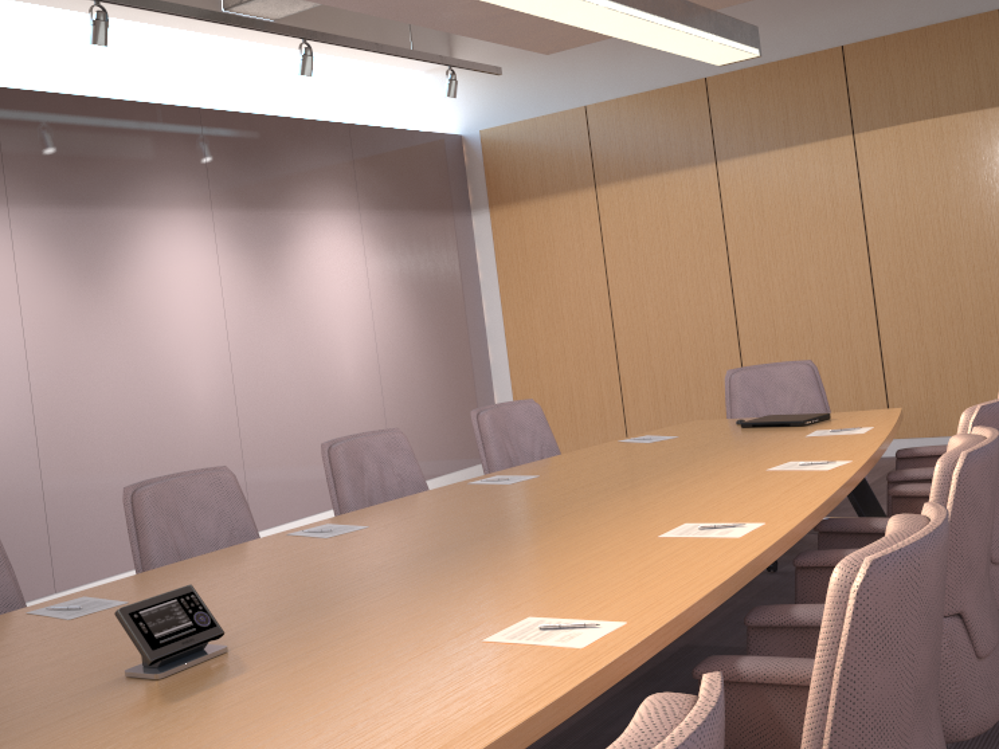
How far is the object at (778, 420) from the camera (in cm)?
524.0
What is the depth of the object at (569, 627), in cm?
231.7
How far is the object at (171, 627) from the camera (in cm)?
242.4
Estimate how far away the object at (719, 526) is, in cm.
310.9
